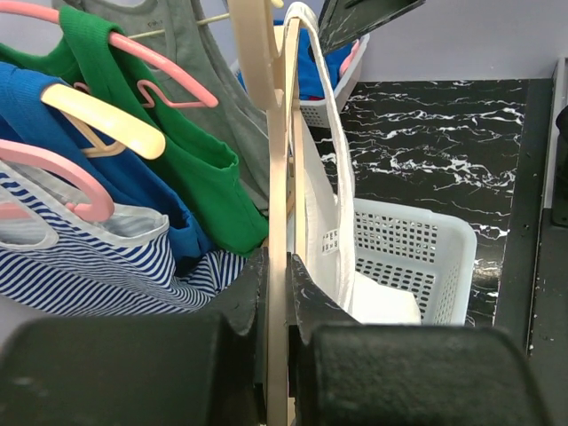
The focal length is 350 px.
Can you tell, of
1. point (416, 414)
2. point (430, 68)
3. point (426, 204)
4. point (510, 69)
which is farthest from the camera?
point (430, 68)

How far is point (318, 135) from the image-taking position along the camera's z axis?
80.2cm

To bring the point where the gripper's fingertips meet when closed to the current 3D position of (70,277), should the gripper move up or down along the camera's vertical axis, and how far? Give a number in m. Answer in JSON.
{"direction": "down", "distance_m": 0.065}

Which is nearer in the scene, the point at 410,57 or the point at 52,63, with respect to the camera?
the point at 52,63

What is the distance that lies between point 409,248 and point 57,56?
0.500 metres

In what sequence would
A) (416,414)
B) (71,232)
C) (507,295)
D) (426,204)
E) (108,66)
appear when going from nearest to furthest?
(416,414) < (108,66) < (71,232) < (507,295) < (426,204)

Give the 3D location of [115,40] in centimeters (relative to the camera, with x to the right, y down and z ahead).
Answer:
(-13.6, -14.1, 27.5)

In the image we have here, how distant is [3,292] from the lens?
1.564 feet

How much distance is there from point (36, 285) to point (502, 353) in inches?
23.12

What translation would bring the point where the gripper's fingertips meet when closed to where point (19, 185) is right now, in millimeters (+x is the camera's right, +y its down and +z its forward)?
(-199, -43, 109)

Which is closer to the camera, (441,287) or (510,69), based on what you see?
(441,287)

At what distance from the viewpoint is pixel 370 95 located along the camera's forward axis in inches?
32.44

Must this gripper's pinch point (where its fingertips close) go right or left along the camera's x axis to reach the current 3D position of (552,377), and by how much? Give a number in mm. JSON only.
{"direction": "right", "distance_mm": 26}

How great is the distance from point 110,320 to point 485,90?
0.857m

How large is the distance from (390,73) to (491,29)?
8.60 inches

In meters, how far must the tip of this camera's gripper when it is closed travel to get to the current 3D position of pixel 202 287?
0.384

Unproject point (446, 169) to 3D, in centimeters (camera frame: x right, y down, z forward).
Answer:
(29.9, -8.6, 63.8)

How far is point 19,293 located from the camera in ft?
1.587

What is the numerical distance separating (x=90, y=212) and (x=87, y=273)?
21.4 cm

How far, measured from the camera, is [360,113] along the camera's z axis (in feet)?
2.627

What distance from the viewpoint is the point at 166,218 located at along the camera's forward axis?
1.168ft

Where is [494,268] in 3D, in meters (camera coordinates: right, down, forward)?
(0.313, 0.078, 0.512)

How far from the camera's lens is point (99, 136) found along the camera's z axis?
288 mm

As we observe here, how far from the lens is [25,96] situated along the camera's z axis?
9.77 inches

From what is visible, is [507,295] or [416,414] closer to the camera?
[416,414]

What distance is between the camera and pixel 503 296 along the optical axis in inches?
19.31

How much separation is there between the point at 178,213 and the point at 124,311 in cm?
28.9
